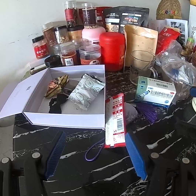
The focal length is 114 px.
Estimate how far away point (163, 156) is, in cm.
22.1
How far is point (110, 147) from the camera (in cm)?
24.4
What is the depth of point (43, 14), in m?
0.39
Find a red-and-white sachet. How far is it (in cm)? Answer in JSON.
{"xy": [114, 120], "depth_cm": 27.1}
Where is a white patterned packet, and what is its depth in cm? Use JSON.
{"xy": [85, 93], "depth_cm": 31.6}
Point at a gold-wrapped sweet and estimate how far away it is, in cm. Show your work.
Pixel: (56, 88)
Edges: (49, 98), (62, 76)
Apparent span = sqrt((62 - 49)^2 + (98 - 76)^2) = 26 px
True span: about 8.7 cm
Depth = focal length * true span / apparent span = 114 * 8.7 / 26 = 38.1 cm
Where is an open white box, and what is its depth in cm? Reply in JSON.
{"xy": [68, 120], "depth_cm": 27.5}
